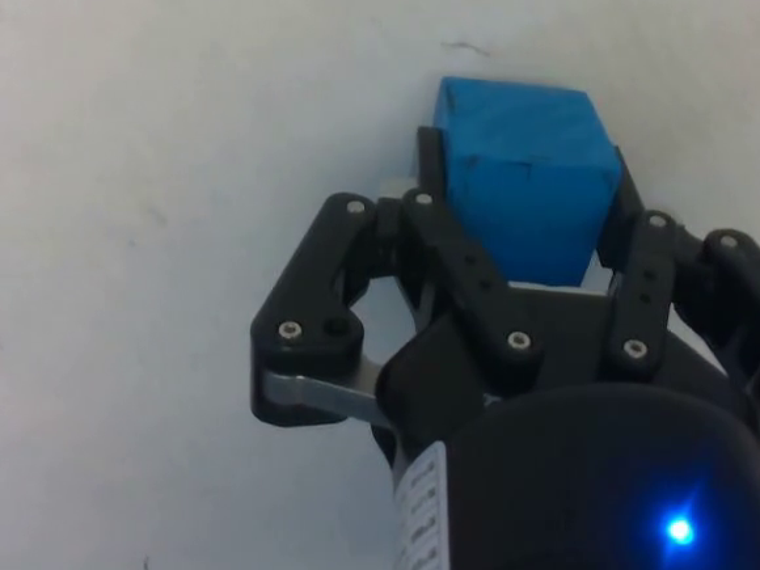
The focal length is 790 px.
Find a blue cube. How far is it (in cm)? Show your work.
Location: (527, 172)
Edge pixels: (445, 175), (614, 193)
Apparent size = √((614 − 445)² + (193 − 175)²) = 170 px
Actual size ≈ 4.6 cm
Depth = focal length × actual size ÷ apparent size = 790 × 4.6 ÷ 170 = 21.4 cm
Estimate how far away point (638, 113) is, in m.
0.284
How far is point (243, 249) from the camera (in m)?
0.312
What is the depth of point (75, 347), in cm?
34.0
